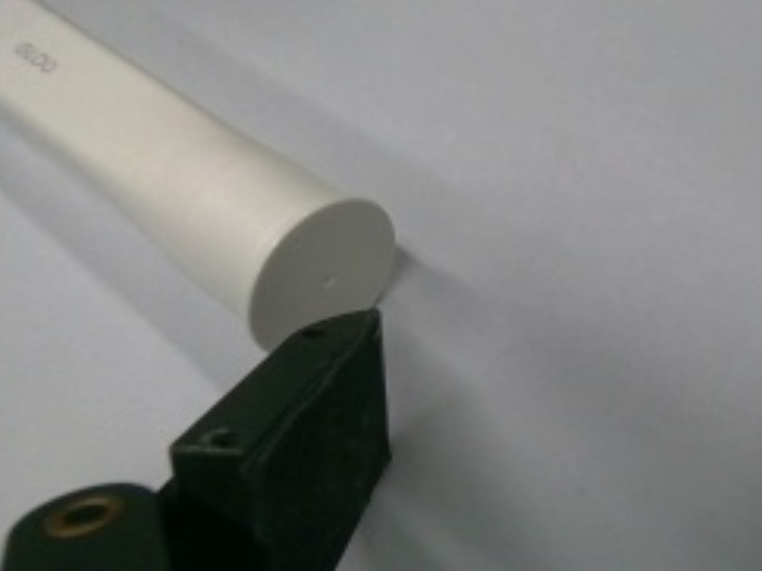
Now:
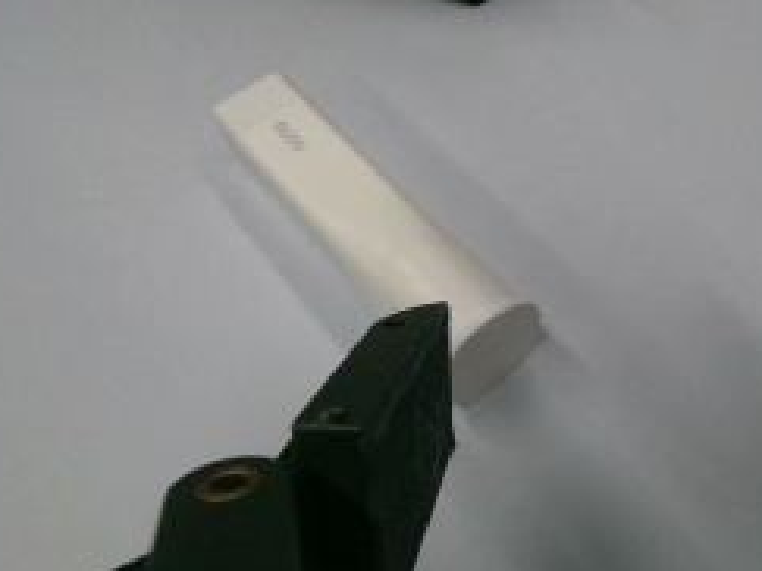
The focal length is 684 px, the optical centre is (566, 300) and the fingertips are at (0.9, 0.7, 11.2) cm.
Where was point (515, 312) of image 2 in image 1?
[343, 213]
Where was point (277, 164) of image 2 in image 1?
[21, 93]
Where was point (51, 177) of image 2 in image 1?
out of view
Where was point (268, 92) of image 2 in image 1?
[5, 13]
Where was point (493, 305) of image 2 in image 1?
[308, 206]
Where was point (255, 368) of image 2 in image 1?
[27, 365]
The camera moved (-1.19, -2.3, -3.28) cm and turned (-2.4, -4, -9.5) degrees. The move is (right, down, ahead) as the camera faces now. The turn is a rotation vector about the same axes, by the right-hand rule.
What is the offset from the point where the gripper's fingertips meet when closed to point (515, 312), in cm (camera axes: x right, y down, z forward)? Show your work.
Match in image 1: (343, 213)
Lens distortion: small
Without the rotation = (343, 213) rotated by (2.4, 4, 9.5) degrees = (413, 154)
Shift in y = 154 - 312 = -158 px
Pixels from centre = 154 - 300 = -146 px
Depth = (focal length * move down - pixels from centre * move ahead) / shift = (684 * (-2.3) - (-146) * (-3.28)) / (-158) = (-1573.2 - 478.88) / (-158) = -2052.08 / (-158) = 13.0 cm
Right of the camera = (x - centre x) * depth / focal length = (515 - 566) * 13.0 / 684 = -1.0 cm
Down from the camera = (y - centre y) * depth / focal length = (312 - 300) * 13.0 / 684 = 0.2 cm
From the fingertips = (right, down, depth) - fingertips = (-1.0, 0.2, 13.0) - (0.9, 0.7, 11.2) = (-1.9, -0.5, 1.8) cm
Between the fingers? no
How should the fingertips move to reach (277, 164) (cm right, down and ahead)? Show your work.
Match in image 1: (21, 93)
Lens distortion: small
Without the rotation = (21, 93) rotated by (2.4, 4, 9.5) degrees = (129, -8)
Shift in y = -8 - 164 = -172 px
Pixels from centre = -8 - 300 = -308 px
Depth = (focal length * move down - pixels from centre * move ahead) / shift = (684 * (-2.3) - (-308) * (-3.28)) / (-172) = (-1573.2 - 1010.24) / (-172) = -2583.44 / (-172) = 15.0 cm
Right of the camera = (x - centre x) * depth / focal length = (277 - 566) * 15.0 / 684 = -6.3 cm
Down from the camera = (y - centre y) * depth / focal length = (164 - 300) * 15.0 / 684 = -3.0 cm
From the fingertips = (right, down, depth) - fingertips = (-6.3, -3.0, 15.0) - (0.9, 0.7, 11.2) = (-7.2, -3.7, 3.8) cm
Between the fingers? no
